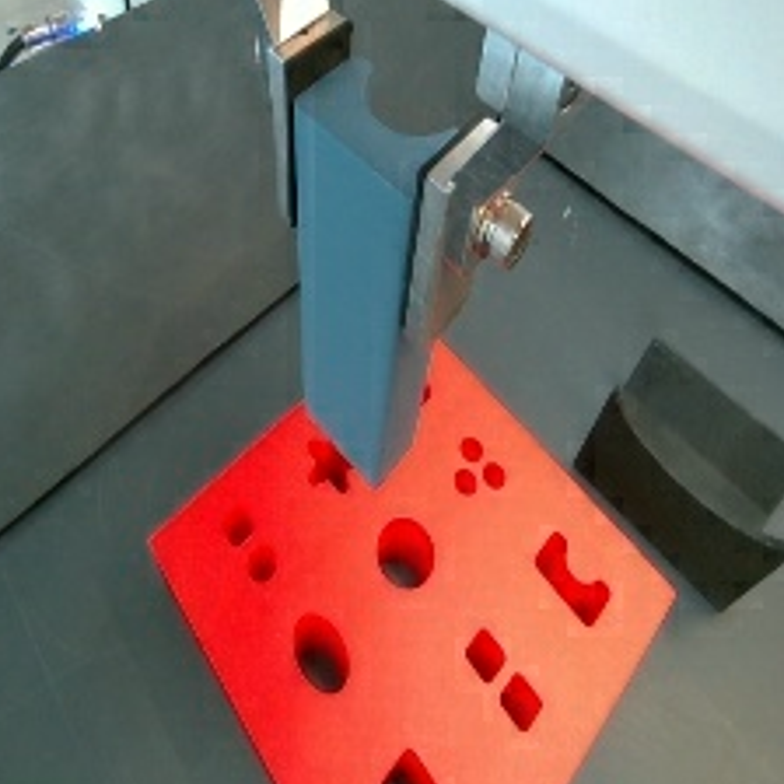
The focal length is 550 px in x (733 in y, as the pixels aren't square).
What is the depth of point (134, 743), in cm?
32.5
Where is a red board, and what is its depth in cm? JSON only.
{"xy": [467, 624], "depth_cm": 31.4}
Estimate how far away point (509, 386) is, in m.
0.46
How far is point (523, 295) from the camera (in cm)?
50.5
